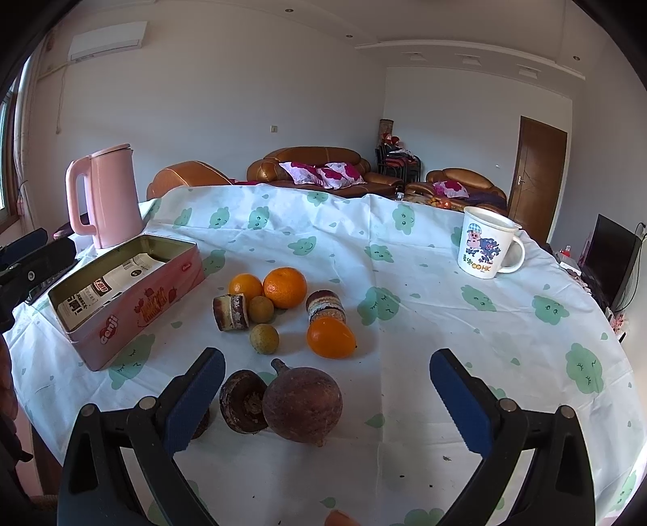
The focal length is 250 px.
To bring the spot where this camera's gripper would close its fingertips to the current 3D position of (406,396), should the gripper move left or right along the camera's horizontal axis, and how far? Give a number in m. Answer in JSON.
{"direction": "right", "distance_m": 0.060}

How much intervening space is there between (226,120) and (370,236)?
2.626m

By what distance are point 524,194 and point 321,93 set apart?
3.506 m

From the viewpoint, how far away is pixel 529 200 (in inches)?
112.29

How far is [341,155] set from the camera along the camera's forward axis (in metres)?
3.255

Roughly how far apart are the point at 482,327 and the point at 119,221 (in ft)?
2.183

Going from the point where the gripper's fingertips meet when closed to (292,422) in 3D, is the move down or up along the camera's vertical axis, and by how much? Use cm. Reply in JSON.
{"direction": "down", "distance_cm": 3.9}

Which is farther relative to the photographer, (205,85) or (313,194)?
(205,85)

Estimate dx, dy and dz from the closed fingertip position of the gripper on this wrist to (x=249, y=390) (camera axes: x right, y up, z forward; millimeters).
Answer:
(-50, -34, 12)

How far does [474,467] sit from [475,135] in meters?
4.535

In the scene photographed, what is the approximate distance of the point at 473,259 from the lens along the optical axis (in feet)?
1.120

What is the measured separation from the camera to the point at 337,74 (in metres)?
2.844

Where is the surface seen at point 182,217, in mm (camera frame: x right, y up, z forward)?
(-325, 137, 480)

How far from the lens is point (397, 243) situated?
432 mm

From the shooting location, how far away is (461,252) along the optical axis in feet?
1.200

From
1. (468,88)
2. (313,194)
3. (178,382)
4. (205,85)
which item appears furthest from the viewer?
(468,88)

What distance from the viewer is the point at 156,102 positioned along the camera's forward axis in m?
1.480

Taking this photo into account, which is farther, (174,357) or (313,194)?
(313,194)

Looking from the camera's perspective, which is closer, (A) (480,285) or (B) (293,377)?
(B) (293,377)

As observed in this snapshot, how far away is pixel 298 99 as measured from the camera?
2644 mm

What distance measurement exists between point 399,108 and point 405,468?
5.066m

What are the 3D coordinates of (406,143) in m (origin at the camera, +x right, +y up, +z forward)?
(1.469, 2.498, 3.931)

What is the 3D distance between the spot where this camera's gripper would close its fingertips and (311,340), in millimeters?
72

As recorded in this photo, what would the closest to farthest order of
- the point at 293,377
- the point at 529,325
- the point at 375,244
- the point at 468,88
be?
the point at 293,377 → the point at 529,325 → the point at 375,244 → the point at 468,88

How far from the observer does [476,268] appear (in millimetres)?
344

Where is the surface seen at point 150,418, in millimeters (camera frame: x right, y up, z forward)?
(-52, -41, 50)

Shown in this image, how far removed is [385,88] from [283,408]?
17.455ft
